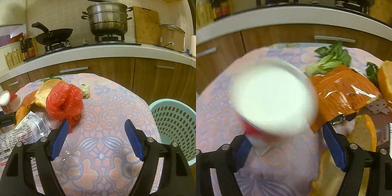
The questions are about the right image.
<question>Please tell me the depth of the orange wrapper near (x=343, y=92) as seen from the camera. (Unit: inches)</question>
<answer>4.5</answer>
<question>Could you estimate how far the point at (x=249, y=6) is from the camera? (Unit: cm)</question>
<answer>58.4</answer>
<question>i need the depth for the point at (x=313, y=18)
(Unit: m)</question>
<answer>0.252</answer>
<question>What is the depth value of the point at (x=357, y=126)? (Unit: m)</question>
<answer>0.095</answer>
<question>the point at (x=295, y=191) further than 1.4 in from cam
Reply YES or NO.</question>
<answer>YES</answer>
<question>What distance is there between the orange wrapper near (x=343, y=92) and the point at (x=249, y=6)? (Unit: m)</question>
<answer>0.919</answer>
